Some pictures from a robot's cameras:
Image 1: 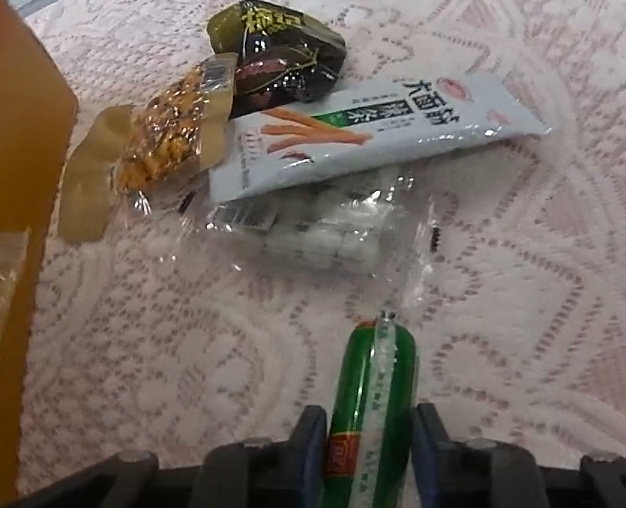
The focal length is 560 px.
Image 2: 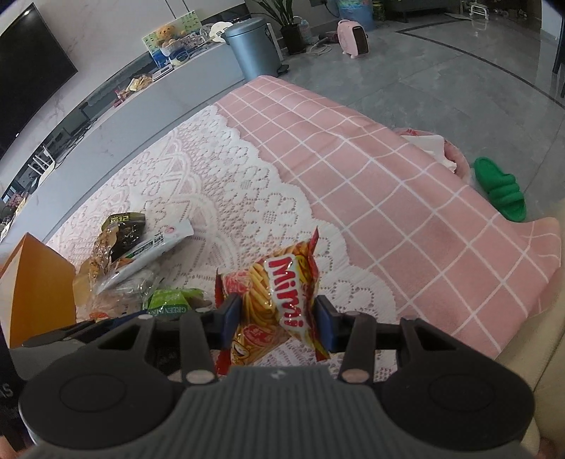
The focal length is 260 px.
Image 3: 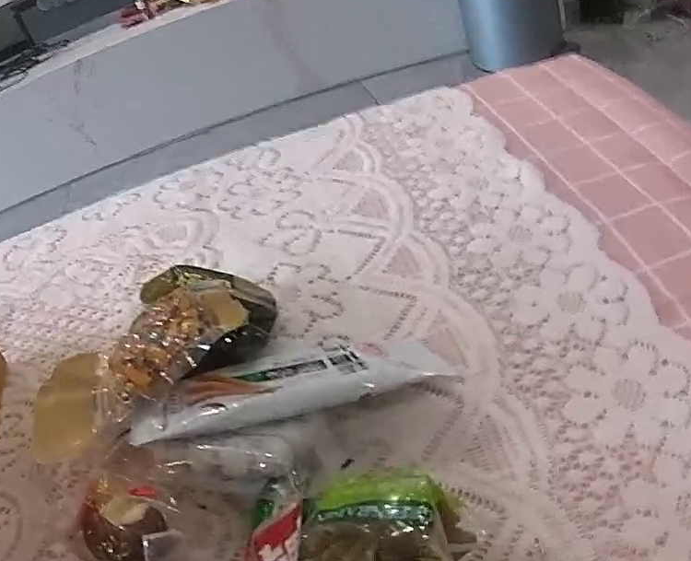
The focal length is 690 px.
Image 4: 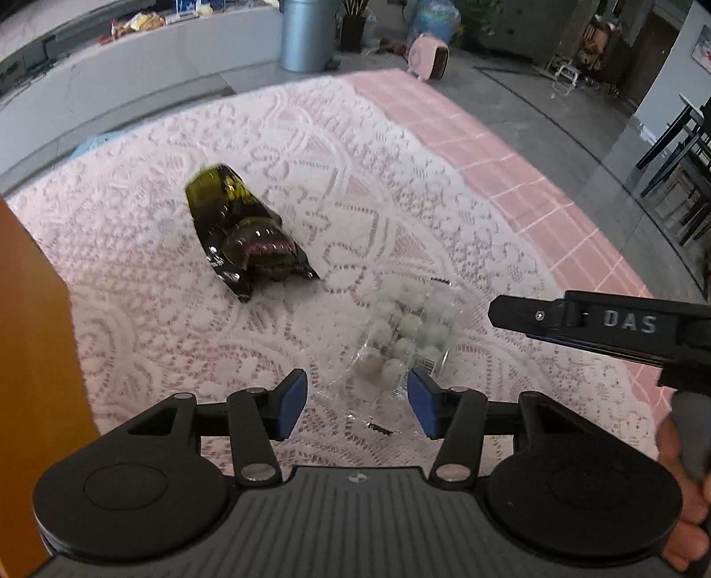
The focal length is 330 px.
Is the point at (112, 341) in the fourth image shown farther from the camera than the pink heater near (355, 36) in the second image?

No.

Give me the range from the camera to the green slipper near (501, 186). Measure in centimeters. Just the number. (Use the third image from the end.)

58.7

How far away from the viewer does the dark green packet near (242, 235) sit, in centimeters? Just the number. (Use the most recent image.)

19.9

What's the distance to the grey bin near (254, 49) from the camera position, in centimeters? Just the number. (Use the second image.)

122.5

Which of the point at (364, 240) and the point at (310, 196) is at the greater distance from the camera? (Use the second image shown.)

point at (310, 196)

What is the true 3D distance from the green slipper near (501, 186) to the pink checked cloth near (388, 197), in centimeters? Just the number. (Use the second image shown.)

67.3

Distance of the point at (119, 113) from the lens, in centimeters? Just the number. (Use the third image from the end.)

126.7

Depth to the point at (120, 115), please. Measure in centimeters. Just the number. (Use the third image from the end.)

127.9

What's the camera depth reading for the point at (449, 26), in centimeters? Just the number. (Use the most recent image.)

155.3

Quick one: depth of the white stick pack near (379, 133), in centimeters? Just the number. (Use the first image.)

22.0

